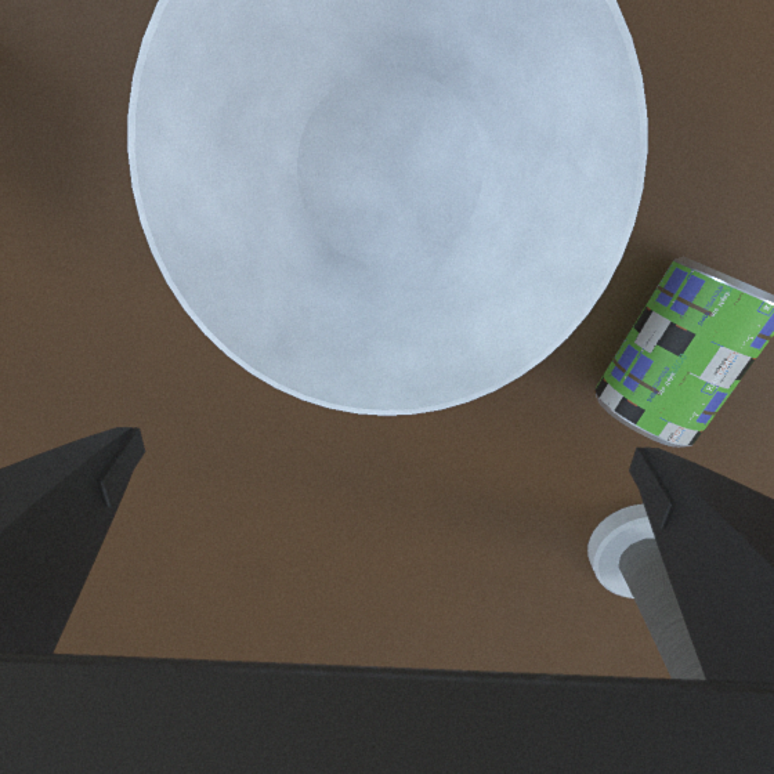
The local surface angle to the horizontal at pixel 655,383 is 39°.
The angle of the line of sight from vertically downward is 24°.
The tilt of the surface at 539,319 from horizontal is 67°.
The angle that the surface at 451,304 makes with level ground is 59°.
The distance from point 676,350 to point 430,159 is 0.197m.
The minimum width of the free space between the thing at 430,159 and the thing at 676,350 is 0.088m.
